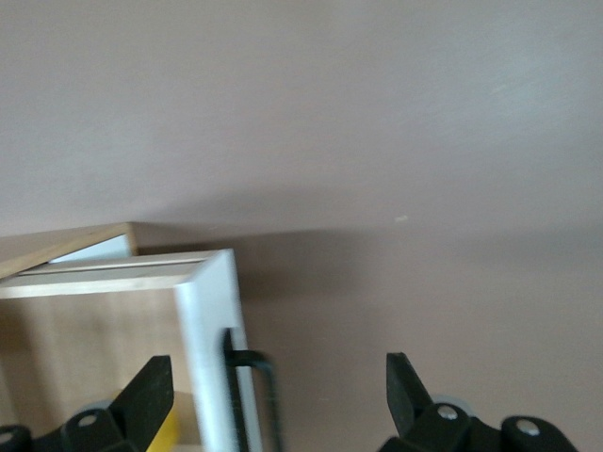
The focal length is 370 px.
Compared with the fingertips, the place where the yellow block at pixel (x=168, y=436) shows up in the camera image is lower.
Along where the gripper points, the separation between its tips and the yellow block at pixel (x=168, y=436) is 14.2 centimeters.
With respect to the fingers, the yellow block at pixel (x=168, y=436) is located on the left.
